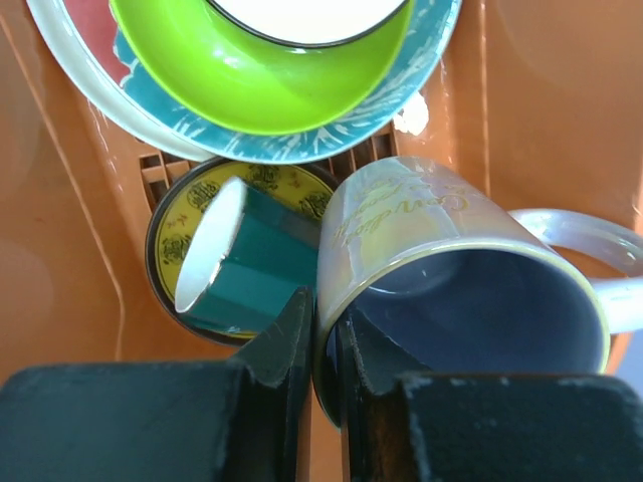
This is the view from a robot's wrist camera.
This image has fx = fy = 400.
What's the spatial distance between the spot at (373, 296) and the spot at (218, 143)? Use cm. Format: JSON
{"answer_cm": 12.7}
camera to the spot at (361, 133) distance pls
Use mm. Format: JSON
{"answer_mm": 243}
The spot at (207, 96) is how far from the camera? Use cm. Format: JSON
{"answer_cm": 20.6}
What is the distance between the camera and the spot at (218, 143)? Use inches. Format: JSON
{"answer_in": 9.0}
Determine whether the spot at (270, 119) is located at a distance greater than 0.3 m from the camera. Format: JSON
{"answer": false}
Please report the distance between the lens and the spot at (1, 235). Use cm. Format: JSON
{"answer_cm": 16.7}
